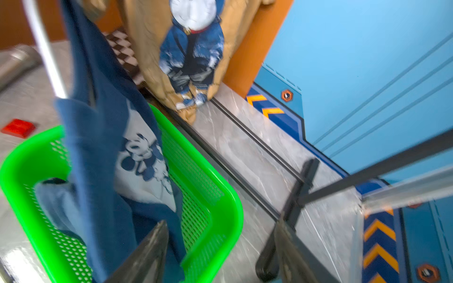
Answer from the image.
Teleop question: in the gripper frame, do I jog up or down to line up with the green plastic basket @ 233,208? down
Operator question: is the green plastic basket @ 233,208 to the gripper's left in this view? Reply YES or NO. NO
